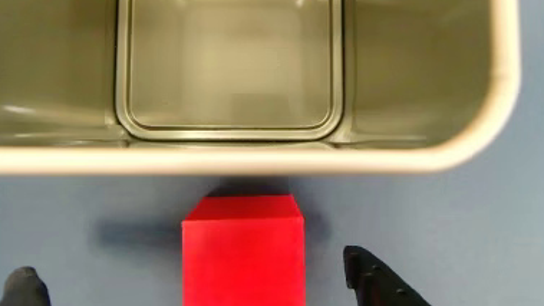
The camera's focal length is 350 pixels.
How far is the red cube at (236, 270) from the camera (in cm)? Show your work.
Actual span: about 3.7 cm
Edges: (182, 272), (303, 269)
Span in pixels = sqrt((303 - 182)^2 + (272 - 269)^2) = 121 px
Distance = focal length * actual span / span in pixels = 350 * 3.7 / 121 = 10.7 cm
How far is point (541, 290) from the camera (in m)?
0.151
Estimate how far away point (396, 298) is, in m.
0.094
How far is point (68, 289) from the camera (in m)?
0.142
